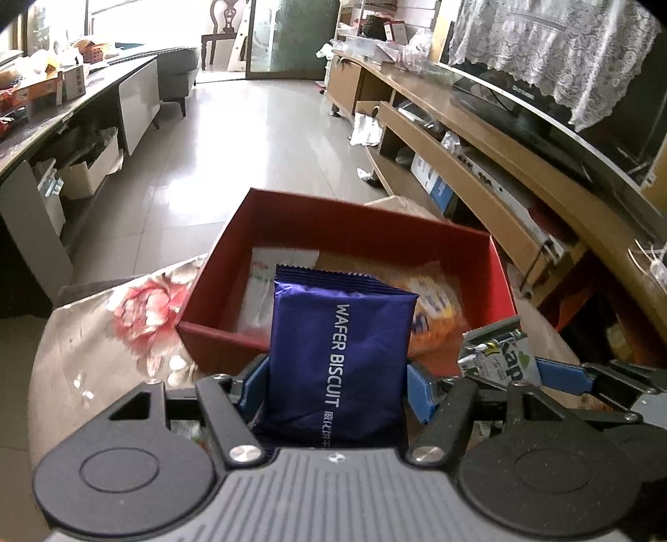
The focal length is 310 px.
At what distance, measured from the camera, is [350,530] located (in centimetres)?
4.0

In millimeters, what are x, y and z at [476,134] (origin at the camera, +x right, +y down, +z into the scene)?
(263, -292, 488)

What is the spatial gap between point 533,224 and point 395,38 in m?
1.19

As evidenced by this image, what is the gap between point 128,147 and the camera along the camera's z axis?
0.79m

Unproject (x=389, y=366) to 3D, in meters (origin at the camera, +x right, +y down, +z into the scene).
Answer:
(0.024, 0.034, 0.134)

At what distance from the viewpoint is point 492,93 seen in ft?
2.40

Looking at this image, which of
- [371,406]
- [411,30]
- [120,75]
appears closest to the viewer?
[371,406]

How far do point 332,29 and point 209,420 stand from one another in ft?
9.75

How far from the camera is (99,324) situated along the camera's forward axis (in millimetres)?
253

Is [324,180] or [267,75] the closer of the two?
[324,180]

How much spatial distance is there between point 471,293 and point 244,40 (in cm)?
295.9

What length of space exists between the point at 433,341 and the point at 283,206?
0.690 feet

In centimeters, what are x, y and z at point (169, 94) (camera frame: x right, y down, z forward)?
(-84.7, -99.5, 117.8)

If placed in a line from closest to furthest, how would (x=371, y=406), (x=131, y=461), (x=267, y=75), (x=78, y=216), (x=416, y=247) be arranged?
(x=131, y=461), (x=371, y=406), (x=416, y=247), (x=78, y=216), (x=267, y=75)

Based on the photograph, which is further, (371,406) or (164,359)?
(164,359)

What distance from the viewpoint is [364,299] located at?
0.14m

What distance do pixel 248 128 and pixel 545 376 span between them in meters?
1.50

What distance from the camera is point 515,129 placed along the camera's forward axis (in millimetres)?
583

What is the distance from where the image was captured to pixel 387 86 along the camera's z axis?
3.568 feet

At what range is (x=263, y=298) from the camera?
0.28 m

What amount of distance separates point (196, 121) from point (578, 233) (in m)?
1.65

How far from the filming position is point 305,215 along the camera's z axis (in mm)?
333

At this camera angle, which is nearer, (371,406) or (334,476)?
(334,476)
